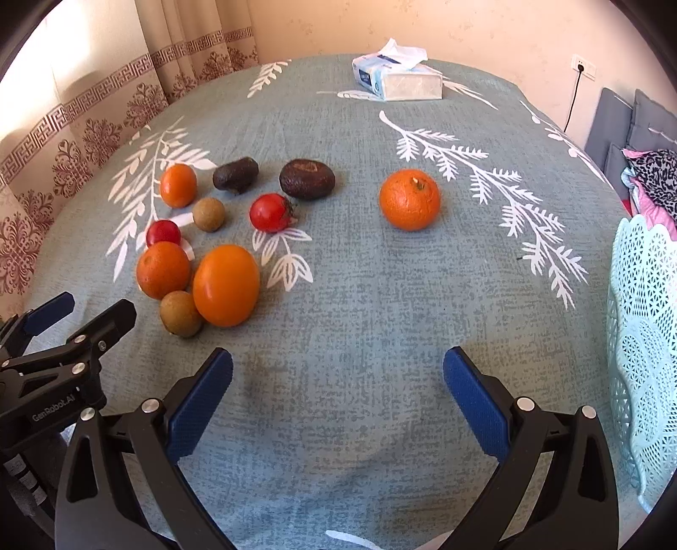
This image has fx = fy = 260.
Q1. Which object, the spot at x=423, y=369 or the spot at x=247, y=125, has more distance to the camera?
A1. spot at x=247, y=125

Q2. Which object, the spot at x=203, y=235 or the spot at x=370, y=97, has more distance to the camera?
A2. spot at x=370, y=97

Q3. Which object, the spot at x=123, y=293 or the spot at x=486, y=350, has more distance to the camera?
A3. spot at x=123, y=293

